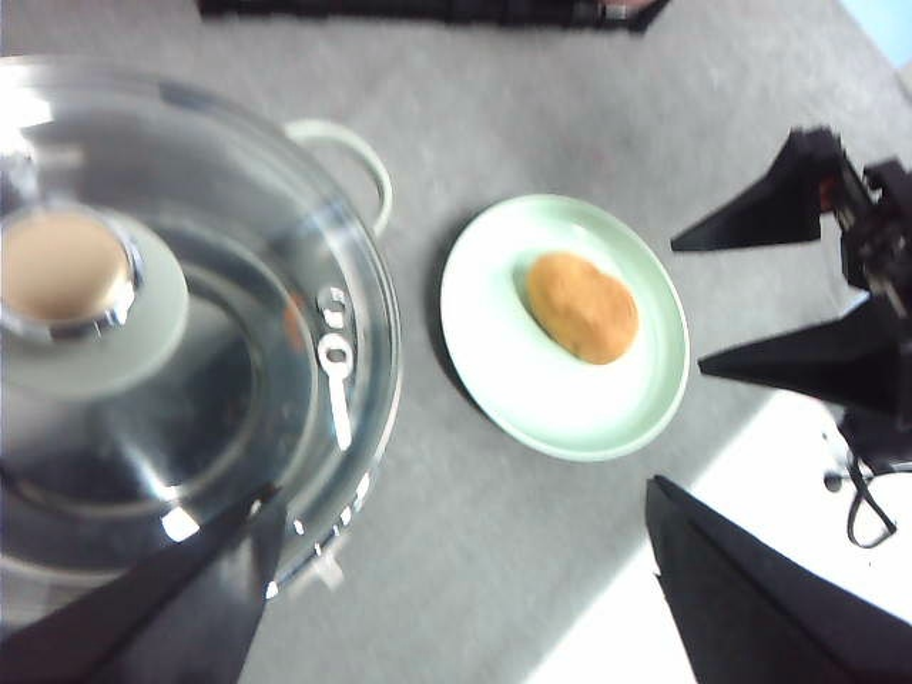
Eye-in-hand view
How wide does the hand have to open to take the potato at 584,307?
Something like 0.059 meters.
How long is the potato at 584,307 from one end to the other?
Roughly 0.089 meters.
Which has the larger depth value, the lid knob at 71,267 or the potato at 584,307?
The potato sits farther back.
